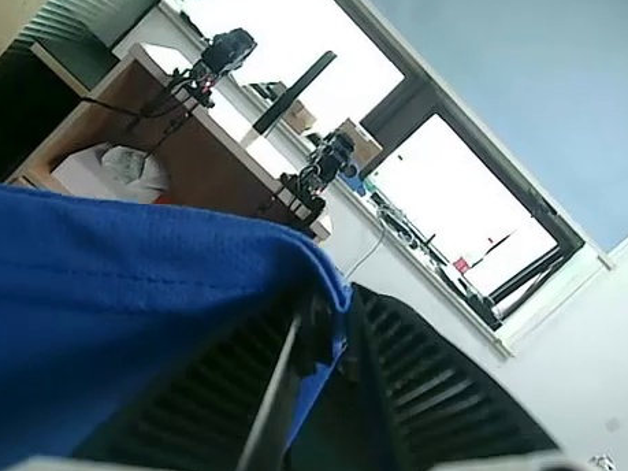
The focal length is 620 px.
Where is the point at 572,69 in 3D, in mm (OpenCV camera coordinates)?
(1030, -663, 2359)

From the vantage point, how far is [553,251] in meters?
2.69

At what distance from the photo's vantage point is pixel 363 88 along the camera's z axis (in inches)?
99.05

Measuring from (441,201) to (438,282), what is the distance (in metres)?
0.36

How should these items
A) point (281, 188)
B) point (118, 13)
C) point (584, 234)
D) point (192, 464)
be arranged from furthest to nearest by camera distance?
point (584, 234), point (118, 13), point (281, 188), point (192, 464)

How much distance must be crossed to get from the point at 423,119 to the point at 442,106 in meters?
0.10

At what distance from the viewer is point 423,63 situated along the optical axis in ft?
7.87

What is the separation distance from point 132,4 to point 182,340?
2181 mm

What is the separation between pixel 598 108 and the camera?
2390 mm

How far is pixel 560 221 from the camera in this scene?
102.21 inches

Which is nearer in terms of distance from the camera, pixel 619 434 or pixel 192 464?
pixel 192 464

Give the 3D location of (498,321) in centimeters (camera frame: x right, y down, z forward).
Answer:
(83.9, 39.0, 276.7)

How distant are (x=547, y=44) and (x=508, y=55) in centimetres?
16.1

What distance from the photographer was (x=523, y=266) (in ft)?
8.95

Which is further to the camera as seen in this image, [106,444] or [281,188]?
[281,188]

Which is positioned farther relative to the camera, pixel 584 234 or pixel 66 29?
pixel 584 234

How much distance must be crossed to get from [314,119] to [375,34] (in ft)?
1.38

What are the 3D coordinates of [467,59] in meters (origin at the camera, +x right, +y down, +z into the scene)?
(0.608, -0.700, 2.384)

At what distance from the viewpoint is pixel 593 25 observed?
2.31 m

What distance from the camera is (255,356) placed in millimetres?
105

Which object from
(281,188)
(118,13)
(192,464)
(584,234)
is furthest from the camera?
(584,234)

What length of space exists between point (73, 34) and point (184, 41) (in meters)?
0.56

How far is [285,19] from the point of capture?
8.102 ft
